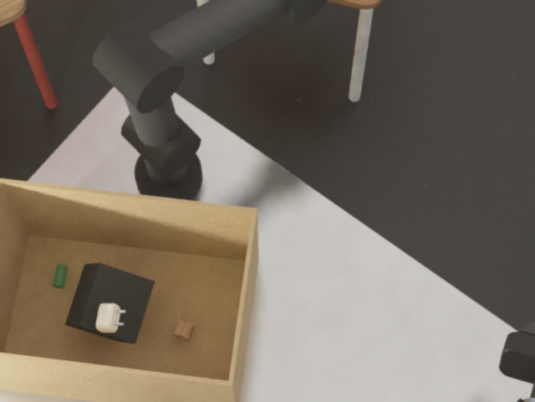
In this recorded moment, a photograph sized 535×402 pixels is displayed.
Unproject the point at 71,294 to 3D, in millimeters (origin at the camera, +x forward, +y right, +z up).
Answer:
(1855, -311, -148)

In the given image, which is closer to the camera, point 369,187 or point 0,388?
point 0,388

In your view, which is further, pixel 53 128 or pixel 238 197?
pixel 53 128

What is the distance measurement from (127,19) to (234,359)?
1.596 meters

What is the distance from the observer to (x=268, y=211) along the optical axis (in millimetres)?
1911

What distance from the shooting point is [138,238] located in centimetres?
184.0

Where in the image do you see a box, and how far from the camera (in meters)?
(109, 291), 1.728 meters

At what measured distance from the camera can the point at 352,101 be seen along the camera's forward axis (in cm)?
290.9

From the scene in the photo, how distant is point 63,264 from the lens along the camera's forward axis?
6.150 ft

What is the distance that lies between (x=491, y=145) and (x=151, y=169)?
4.137 feet

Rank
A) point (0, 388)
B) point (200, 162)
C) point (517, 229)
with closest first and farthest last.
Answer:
point (0, 388) < point (200, 162) < point (517, 229)

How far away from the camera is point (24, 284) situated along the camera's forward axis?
1862 millimetres

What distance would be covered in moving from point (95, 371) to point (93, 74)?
1461 mm

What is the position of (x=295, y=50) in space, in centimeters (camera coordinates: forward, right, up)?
(296.5, 7.1, 38.1)

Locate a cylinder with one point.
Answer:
(60, 275)

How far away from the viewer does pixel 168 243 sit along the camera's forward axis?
6.050 feet

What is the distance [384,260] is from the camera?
1.878 meters

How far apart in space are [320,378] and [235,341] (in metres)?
0.253

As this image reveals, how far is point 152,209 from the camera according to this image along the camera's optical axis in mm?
1717
